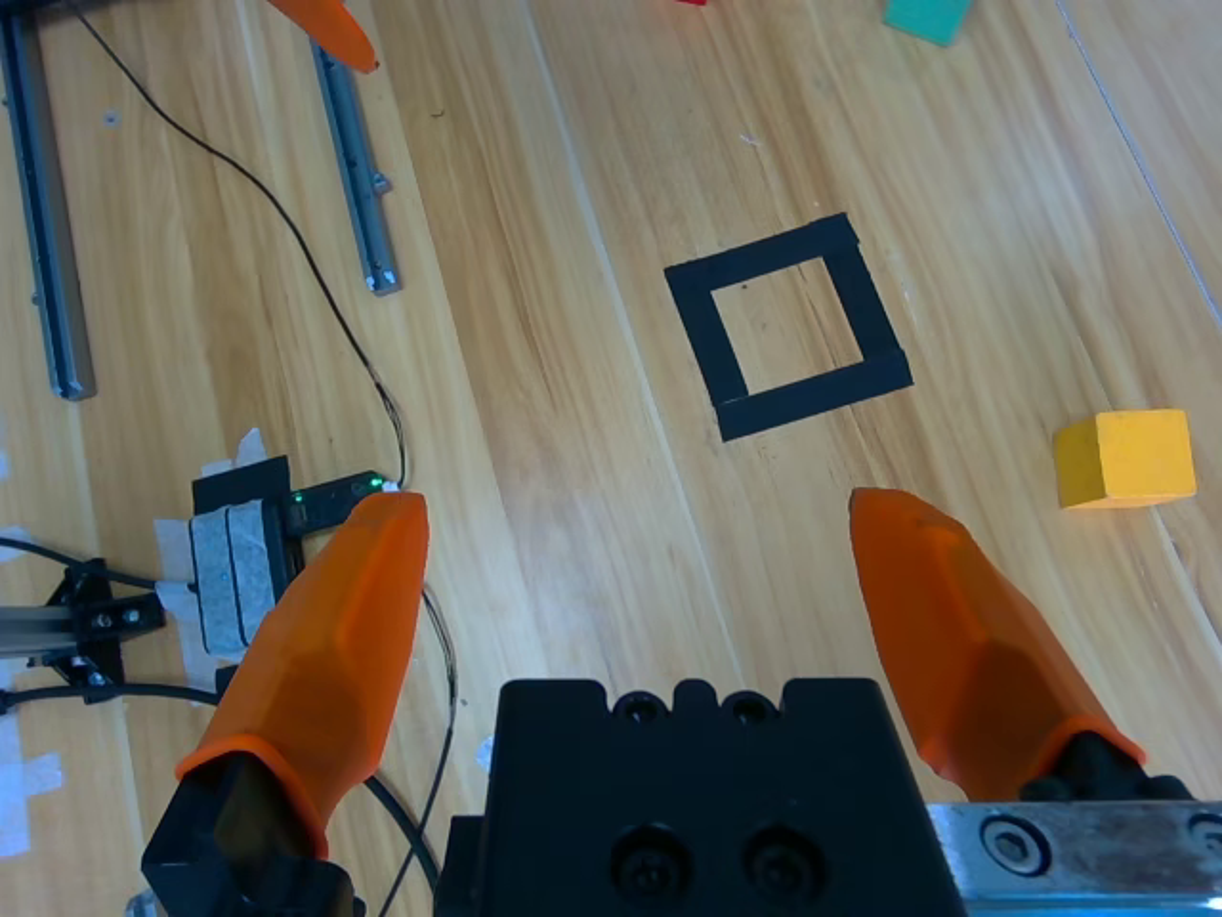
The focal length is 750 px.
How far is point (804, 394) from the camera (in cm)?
39.0
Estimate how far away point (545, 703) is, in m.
0.080
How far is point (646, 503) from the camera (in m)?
0.387
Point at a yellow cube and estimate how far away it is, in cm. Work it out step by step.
Position in the image: (1121, 457)
Edges: (1118, 411), (1130, 507)
Apparent size = sqrt((1130 - 1118)^2 + (507 - 411)^2) = 97 px
Real size: about 4.4 cm
Depth = focal length * real size / apparent size = 750 * 4.4 / 97 = 34.0 cm
